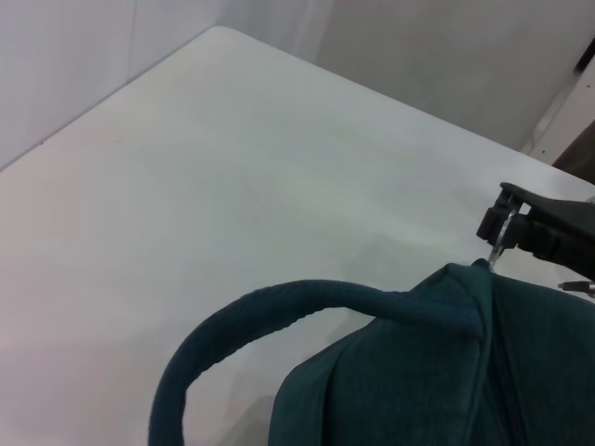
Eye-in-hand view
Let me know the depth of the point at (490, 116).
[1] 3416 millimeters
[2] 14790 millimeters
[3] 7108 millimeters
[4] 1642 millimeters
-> [4] 1642 millimeters
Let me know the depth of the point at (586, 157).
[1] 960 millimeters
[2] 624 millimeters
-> [1] 960 millimeters
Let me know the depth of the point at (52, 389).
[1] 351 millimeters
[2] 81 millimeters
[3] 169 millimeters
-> [1] 351 millimeters
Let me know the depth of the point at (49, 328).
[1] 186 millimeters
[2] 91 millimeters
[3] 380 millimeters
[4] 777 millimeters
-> [3] 380 millimeters
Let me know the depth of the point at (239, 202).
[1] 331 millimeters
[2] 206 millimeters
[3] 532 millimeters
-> [3] 532 millimeters
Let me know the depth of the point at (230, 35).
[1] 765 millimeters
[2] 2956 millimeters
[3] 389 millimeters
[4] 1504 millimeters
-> [1] 765 millimeters
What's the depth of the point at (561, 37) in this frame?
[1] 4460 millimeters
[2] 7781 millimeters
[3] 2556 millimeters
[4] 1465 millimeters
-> [4] 1465 millimeters
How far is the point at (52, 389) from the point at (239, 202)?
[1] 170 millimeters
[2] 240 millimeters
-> [2] 240 millimeters
